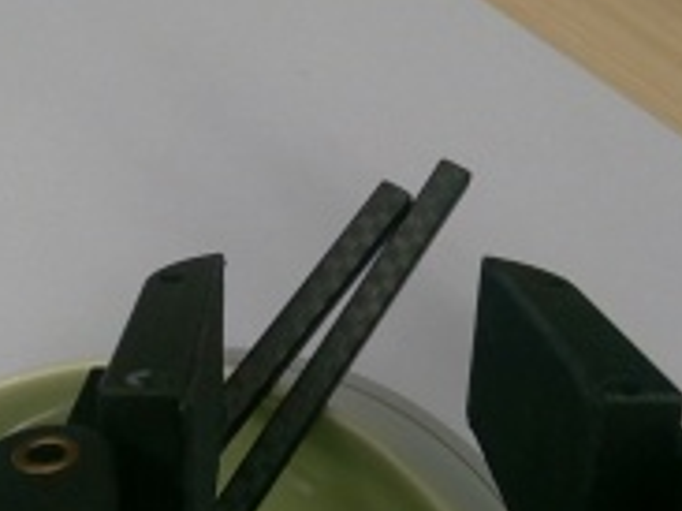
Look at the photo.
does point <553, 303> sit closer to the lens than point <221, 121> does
yes
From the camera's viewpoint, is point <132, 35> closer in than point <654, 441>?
no
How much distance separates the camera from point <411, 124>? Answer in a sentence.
I'd say 24.6 cm.
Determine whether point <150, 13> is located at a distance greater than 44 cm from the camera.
no
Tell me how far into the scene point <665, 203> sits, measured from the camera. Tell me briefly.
Somewhere near 23.8 cm.
